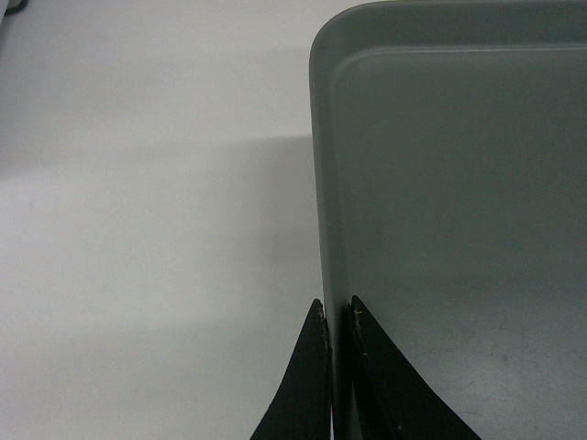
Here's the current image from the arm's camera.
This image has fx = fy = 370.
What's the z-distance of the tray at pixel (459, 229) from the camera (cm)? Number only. 11.4
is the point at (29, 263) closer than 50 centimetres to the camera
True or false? true
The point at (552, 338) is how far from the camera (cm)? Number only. 10.0
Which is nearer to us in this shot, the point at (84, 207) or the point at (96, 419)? point at (96, 419)
